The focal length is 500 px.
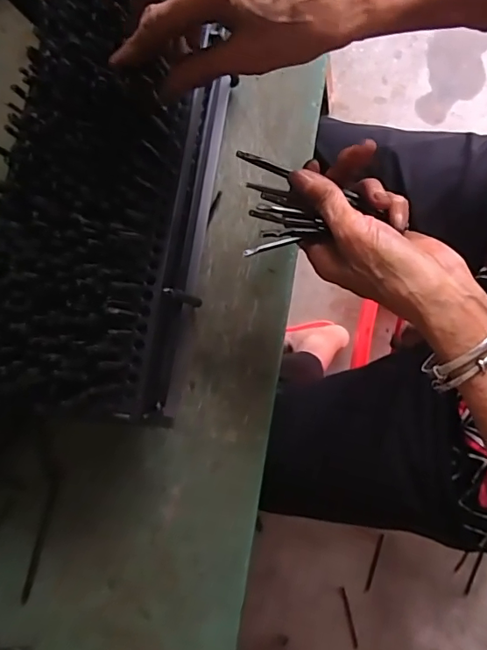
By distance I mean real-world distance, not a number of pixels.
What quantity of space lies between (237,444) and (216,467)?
0.027 metres

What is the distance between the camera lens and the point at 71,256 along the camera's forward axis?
1.165ft

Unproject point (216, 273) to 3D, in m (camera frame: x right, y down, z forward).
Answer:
(-0.022, -0.051, 0.461)

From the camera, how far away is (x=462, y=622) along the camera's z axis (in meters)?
0.962

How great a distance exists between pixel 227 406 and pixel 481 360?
9.09 inches

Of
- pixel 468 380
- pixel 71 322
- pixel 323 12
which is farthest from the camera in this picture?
pixel 71 322

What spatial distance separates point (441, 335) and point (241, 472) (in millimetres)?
241

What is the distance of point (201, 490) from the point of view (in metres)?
0.460

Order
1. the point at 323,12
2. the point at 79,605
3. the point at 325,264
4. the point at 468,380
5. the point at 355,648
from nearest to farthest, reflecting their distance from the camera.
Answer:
1. the point at 323,12
2. the point at 468,380
3. the point at 325,264
4. the point at 79,605
5. the point at 355,648

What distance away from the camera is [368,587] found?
99.5 centimetres

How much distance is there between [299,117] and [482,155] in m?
0.192

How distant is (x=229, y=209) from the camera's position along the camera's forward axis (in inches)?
18.30

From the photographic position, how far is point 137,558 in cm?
46.4

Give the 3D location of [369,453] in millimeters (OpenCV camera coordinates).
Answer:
(131, 125, 515)

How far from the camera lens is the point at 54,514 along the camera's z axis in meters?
0.486

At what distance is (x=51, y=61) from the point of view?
36.2cm

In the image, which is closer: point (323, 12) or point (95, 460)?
point (323, 12)

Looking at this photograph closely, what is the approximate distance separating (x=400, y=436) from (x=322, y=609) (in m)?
0.662

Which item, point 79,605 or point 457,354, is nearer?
point 457,354

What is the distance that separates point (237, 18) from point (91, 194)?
0.158 meters

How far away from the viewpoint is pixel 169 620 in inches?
17.96

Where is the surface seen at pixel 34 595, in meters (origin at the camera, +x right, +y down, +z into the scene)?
(-0.164, 0.212, 0.481)

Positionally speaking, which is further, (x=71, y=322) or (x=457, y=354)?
(x=71, y=322)
